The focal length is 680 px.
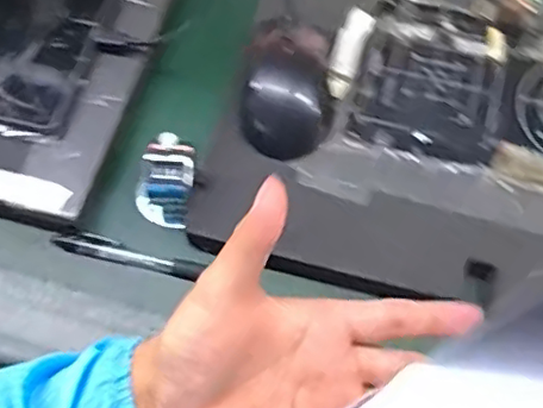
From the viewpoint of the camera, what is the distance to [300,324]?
13.46 inches

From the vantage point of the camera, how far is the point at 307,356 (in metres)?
0.347

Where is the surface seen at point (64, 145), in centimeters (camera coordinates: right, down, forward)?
(-14.4, -4.1, 47.4)

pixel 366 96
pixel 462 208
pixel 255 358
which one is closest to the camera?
pixel 255 358

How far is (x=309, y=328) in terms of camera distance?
1.129 ft

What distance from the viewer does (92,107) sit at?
48.9cm

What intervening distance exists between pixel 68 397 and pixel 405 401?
869 millimetres

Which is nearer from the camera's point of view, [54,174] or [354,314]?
[354,314]

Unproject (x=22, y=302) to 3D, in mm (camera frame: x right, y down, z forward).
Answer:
(-168, 66, 456)

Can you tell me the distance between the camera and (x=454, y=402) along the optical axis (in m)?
1.139

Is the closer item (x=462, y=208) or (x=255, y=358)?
(x=255, y=358)

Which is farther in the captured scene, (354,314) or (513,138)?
(513,138)

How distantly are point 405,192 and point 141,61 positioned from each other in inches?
8.60

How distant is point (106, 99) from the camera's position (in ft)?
1.625

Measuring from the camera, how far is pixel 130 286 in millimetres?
475

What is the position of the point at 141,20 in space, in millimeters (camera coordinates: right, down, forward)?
(-102, -143, 534)

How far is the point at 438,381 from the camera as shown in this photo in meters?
1.142

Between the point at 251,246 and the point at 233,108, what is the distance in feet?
0.623

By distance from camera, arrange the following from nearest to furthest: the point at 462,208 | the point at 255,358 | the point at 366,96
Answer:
the point at 255,358 < the point at 462,208 < the point at 366,96

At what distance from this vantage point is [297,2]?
522mm

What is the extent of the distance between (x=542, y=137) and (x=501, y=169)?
41 mm

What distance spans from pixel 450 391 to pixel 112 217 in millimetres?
836

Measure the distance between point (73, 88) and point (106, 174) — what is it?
66 millimetres
